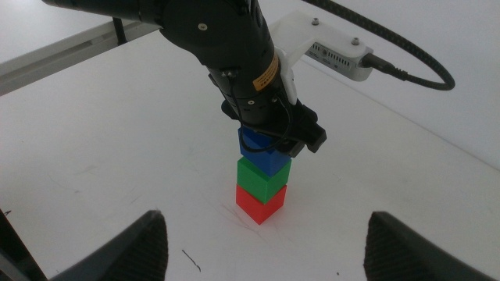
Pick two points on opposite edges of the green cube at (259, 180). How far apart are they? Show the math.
True span ≈ 6.7 cm
Endpoints: (236, 179), (286, 182)
Apparent span = √((286 - 236)² + (182 - 179)²) = 50 px
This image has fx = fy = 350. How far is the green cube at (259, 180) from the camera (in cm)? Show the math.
Depth = focal length × true span / apparent span = 350 × 6.7 / 50 = 46.9 cm
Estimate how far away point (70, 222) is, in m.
0.492
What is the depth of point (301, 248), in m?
0.483
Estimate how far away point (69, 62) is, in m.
0.801
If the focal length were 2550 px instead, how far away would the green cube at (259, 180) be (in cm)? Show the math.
Depth = focal length × true span / apparent span = 2550 × 6.7 / 50 = 341.7 cm
